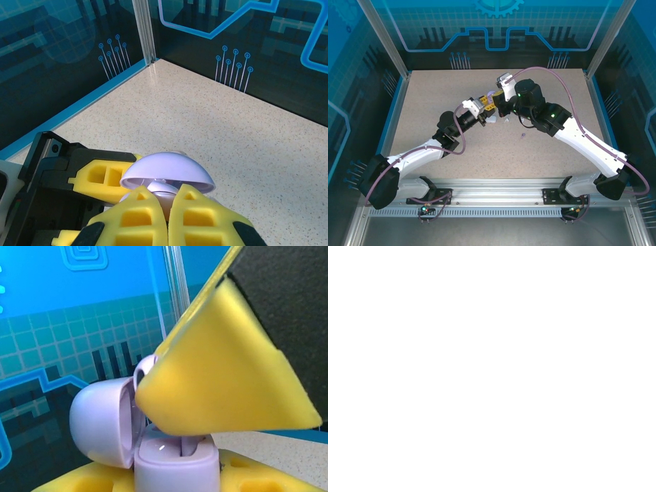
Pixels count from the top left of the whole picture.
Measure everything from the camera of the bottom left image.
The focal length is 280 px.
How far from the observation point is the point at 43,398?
56.5 cm

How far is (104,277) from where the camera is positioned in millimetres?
662

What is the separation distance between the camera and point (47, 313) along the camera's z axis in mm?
567

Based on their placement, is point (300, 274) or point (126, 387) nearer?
point (300, 274)

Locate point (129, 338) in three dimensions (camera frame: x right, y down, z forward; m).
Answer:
(-0.090, -0.080, 0.721)

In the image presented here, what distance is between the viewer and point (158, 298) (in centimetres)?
78.9

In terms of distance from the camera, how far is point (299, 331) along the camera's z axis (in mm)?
49

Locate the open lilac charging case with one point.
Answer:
(175,485)

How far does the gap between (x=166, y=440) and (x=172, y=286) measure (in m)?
0.790

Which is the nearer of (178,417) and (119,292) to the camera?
(178,417)

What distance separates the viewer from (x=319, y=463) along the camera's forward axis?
1.822ft

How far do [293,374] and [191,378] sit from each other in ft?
0.067

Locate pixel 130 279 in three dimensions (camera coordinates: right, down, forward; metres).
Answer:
(-0.088, -0.232, 0.717)

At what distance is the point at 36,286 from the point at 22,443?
1.009 feet

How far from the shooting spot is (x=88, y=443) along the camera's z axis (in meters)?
0.063

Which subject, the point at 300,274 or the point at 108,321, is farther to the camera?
the point at 108,321

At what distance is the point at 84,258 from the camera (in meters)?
0.623

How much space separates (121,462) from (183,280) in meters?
0.799
